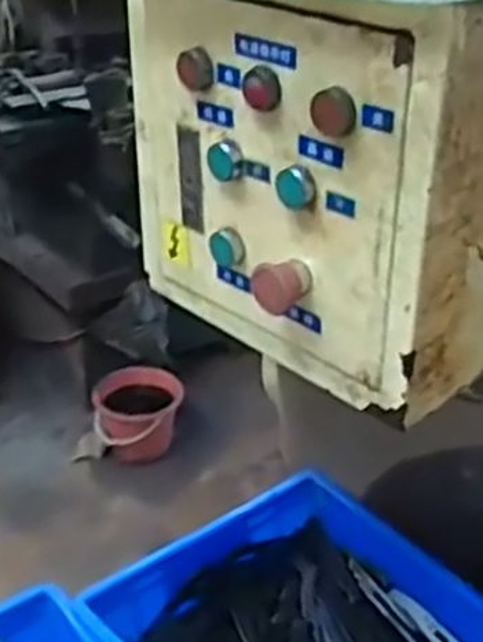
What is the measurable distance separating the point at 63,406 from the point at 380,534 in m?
1.514

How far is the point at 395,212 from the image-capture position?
20.94 inches

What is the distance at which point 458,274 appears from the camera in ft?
1.874

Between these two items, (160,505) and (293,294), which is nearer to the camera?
(293,294)

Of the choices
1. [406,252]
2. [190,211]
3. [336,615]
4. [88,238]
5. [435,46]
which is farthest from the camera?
[88,238]

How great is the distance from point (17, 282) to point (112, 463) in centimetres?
53.4

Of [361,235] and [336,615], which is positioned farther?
[336,615]

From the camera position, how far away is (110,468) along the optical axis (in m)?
2.222

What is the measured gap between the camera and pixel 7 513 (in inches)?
84.50

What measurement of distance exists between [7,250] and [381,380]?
5.958 feet

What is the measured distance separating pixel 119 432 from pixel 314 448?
127.5 cm

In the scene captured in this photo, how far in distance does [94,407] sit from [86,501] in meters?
0.235

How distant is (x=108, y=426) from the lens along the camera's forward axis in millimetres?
2185

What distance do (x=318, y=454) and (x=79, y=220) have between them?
134.2 centimetres

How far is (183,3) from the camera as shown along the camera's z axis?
61.2 centimetres

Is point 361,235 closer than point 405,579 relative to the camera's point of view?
Yes

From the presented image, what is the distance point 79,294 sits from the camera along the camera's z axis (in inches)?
84.85

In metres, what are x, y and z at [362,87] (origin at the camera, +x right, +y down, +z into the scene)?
(0.073, -0.141, 0.514)

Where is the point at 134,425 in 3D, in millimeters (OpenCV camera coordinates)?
(-269, 262, 2167)

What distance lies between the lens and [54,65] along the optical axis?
7.385 ft

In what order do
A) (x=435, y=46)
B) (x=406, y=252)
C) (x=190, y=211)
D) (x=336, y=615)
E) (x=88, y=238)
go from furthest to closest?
(x=88, y=238)
(x=336, y=615)
(x=190, y=211)
(x=406, y=252)
(x=435, y=46)

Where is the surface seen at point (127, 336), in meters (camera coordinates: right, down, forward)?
(-0.297, 0.039, 2.247)

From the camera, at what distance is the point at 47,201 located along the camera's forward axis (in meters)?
2.167
